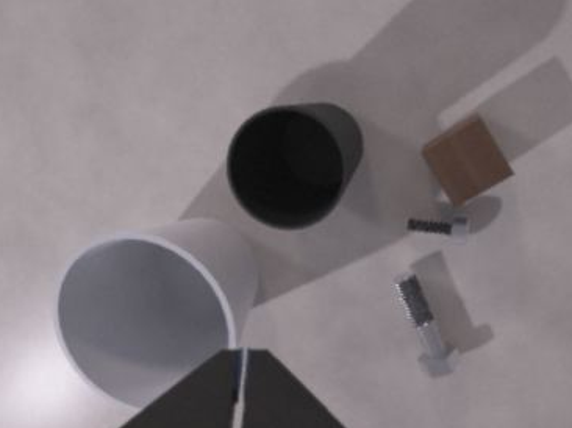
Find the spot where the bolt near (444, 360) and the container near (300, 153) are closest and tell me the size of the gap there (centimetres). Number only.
5.5
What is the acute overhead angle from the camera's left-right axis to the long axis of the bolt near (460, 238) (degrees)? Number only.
3
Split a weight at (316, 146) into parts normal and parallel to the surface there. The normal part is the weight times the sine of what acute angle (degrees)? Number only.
90
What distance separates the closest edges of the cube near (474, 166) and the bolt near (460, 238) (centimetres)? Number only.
0.8
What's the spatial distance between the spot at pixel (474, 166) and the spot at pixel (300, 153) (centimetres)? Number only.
8.7
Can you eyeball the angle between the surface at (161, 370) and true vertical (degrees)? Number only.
10
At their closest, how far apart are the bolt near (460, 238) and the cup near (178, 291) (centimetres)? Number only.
8.1
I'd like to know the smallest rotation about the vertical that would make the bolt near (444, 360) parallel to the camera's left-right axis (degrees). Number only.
65
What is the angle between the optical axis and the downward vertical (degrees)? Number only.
20
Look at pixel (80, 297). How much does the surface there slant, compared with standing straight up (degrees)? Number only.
10
